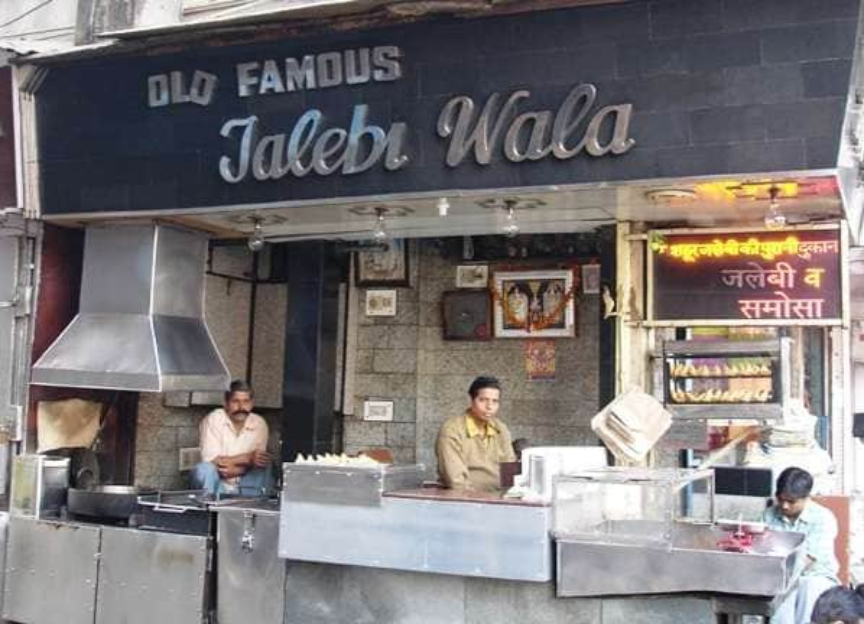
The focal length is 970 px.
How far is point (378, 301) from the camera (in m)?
9.88
